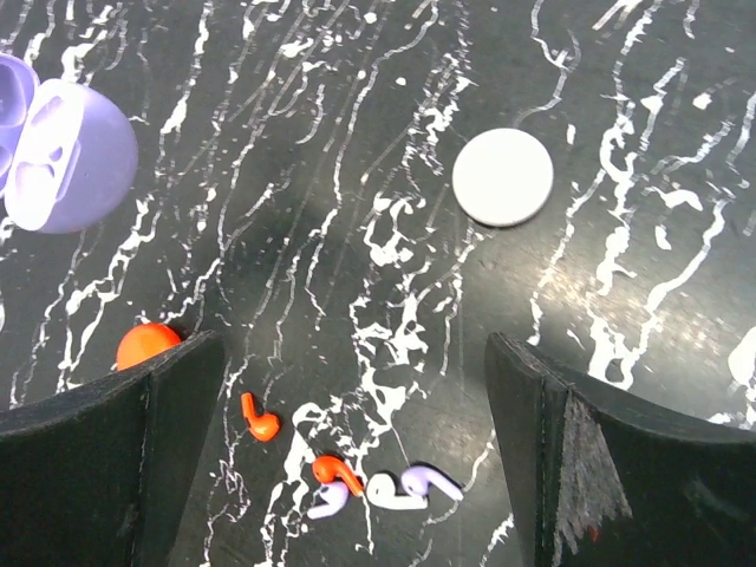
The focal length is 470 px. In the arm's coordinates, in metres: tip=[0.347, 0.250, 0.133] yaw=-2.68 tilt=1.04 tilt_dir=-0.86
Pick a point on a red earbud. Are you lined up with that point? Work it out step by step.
Red earbud: at (328, 469)
Spot straight below the gripper: (437, 339)
Error right in the image ≈ -0.062 m
Error up in the image ≈ -0.074 m
Image right, in the arm's axes = (cos(yaw), sin(yaw)) = (cos(-2.68), sin(-2.68)) = (-0.895, -0.445)
Image up, in the arm's axes = (-sin(yaw), cos(yaw)) = (0.445, -0.895)
Move = error right · image right + error up · image up = -0.062 · (-0.895, -0.445) + (-0.074) · (0.445, -0.895) = (0.023, 0.094) m
New position = tip + move = (0.347, 0.250) + (0.023, 0.094) = (0.370, 0.344) m
Distance to move = √(0.023² + 0.094²) = 0.097 m
Lined up (within 0.02 m)? 0.097 ≥ 0.02, so no
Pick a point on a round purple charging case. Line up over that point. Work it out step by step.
Round purple charging case: at (19, 82)
Spot straight below the gripper: (437, 339)
Error right in the image ≈ -0.086 m
Error up in the image ≈ 0.077 m
Image right, in the arm's axes = (cos(yaw), sin(yaw)) = (cos(-2.68), sin(-2.68)) = (-0.895, -0.445)
Image up, in the arm's axes = (-sin(yaw), cos(yaw)) = (0.445, -0.895)
Move = error right · image right + error up · image up = -0.086 · (-0.895, -0.445) + 0.077 · (0.445, -0.895) = (0.111, -0.031) m
New position = tip + move = (0.347, 0.250) + (0.111, -0.031) = (0.458, 0.219) m
Distance to move = √(0.111² + (-0.031)²) = 0.115 m
Lined up to begin with (within 0.02 m)? 0.115 ≥ 0.02, so no
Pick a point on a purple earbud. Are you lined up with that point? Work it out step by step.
Purple earbud: at (418, 477)
Spot straight below the gripper: (437, 339)
Error right in the image ≈ -0.010 m
Error up in the image ≈ -0.073 m
Image right, in the arm's axes = (cos(yaw), sin(yaw)) = (cos(-2.68), sin(-2.68)) = (-0.895, -0.445)
Image up, in the arm's axes = (-sin(yaw), cos(yaw)) = (0.445, -0.895)
Move = error right · image right + error up · image up = -0.010 · (-0.895, -0.445) + (-0.073) · (0.445, -0.895) = (-0.024, 0.070) m
New position = tip + move = (0.347, 0.250) + (-0.024, 0.070) = (0.323, 0.320) m
Distance to move = √((-0.024)² + 0.070²) = 0.074 m
Lined up (within 0.02 m)? 0.074 ≥ 0.02, so no
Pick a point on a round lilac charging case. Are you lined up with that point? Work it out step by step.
Round lilac charging case: at (72, 171)
Spot straight below the gripper: (437, 339)
Error right in the image ≈ -0.077 m
Error up in the image ≈ 0.052 m
Image right, in the arm's axes = (cos(yaw), sin(yaw)) = (cos(-2.68), sin(-2.68)) = (-0.895, -0.445)
Image up, in the arm's axes = (-sin(yaw), cos(yaw)) = (0.445, -0.895)
Move = error right · image right + error up · image up = -0.077 · (-0.895, -0.445) + 0.052 · (0.445, -0.895) = (0.092, -0.012) m
New position = tip + move = (0.347, 0.250) + (0.092, -0.012) = (0.439, 0.238) m
Distance to move = √(0.092² + (-0.012)²) = 0.093 m
Lined up (within 0.02 m)? 0.093 ≥ 0.02, so no
